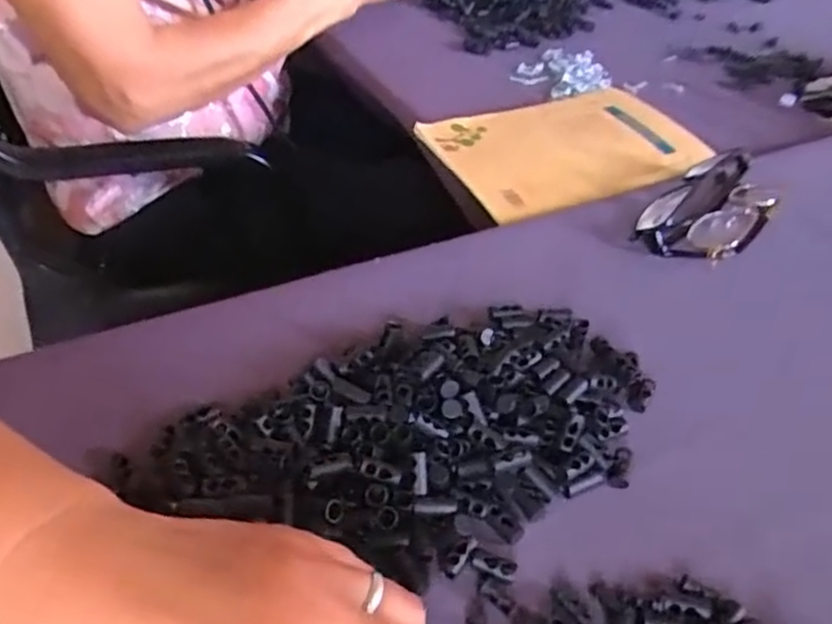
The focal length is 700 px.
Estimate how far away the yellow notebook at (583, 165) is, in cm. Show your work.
Opposite edges: (414, 125), (714, 154)
Actual span ≈ 24.1 cm
Span in the image = sqrt((714 - 414)^2 + (154 - 125)^2) = 301 px
Depth = focal length * actual span / span in the image = 700 * 24.1 / 301 = 56.0 cm
